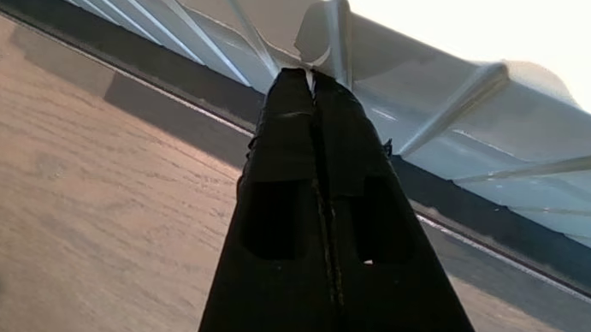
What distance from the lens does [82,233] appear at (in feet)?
1.723

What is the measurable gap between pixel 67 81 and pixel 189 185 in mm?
164

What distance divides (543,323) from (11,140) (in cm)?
51.8

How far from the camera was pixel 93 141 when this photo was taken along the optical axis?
20.83 inches

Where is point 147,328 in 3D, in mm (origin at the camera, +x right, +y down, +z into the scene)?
(-138, 150, 517)

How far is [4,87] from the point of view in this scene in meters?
0.539

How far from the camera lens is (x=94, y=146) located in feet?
1.735

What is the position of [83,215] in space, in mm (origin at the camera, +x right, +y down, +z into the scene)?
(-206, 47, 526)

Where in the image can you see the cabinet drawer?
[478, 91]

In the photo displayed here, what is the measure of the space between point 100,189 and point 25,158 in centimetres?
8.7

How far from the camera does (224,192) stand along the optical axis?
515 millimetres

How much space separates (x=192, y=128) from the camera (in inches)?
20.54

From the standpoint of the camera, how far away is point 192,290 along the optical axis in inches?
20.24

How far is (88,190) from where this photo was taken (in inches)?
20.75
